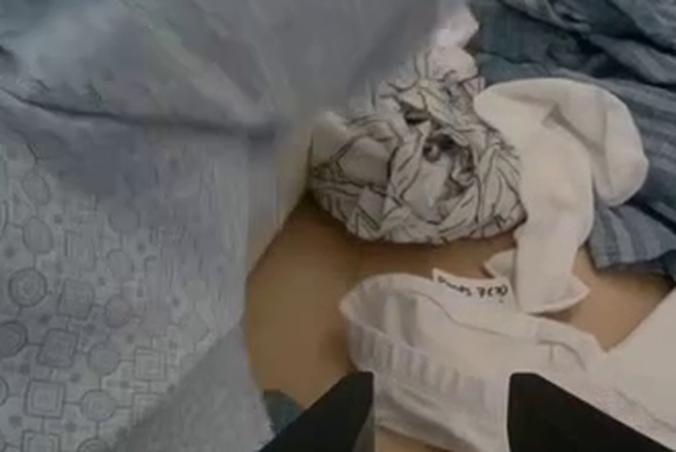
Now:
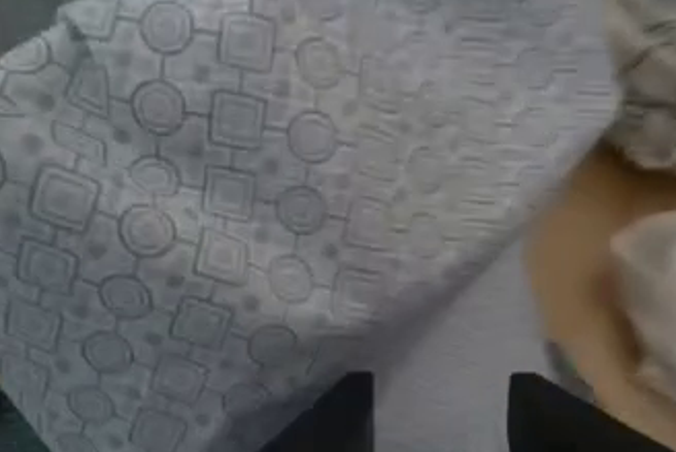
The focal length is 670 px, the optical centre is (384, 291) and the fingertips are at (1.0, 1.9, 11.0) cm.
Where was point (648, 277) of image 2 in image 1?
[369, 332]
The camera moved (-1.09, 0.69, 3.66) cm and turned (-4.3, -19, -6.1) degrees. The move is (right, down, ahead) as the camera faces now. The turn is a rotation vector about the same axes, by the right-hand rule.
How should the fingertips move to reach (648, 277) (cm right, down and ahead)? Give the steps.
Same point in image 1: (369, 332)
Lens distortion: small
Corrected for the turn = (369, 332) rotated by (4.3, 19, 6.1) degrees = (596, 292)
Disparity in x = 596 - 648 = -52 px
Pixels from centre = 596 - 384 = 212 px
Depth = (focal length * move right - pixels from centre * move ahead) / disparity = (670 * (-1.09) - 212 * 3.66) / (-52) = (-730.3 - 775.92) / (-52) = -1506.22 / (-52) = 29.0 cm
Right of the camera = (x - centre x) * depth / focal length = (648 - 384) * 29.0 / 670 = 11.4 cm
Down from the camera = (y - centre y) * depth / focal length = (277 - 291) * 29.0 / 670 = -0.6 cm
From the fingertips = (right, down, depth) - fingertips = (11.4, -0.6, 29.0) - (1.0, 1.9, 11.0) = (10.4, -2.5, 18.0) cm
Would closing now pinch that exact spot? no
